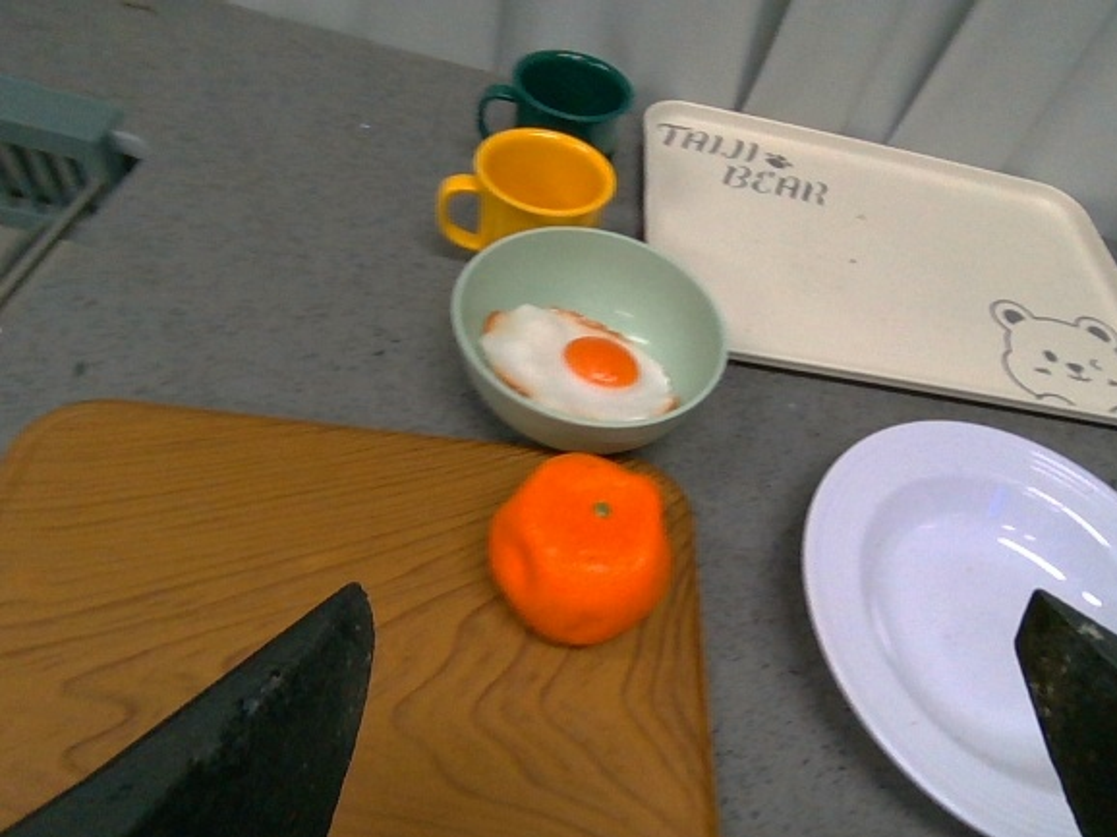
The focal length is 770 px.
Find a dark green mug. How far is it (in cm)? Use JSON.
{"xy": [565, 91], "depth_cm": 50.1}
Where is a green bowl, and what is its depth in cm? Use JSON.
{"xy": [603, 275], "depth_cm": 41.9}
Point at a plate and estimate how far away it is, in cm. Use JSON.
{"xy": [870, 261], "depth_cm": 54.8}
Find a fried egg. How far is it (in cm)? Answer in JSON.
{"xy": [555, 356], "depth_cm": 39.0}
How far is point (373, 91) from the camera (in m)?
0.549
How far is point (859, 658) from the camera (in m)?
0.322
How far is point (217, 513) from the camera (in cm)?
31.8
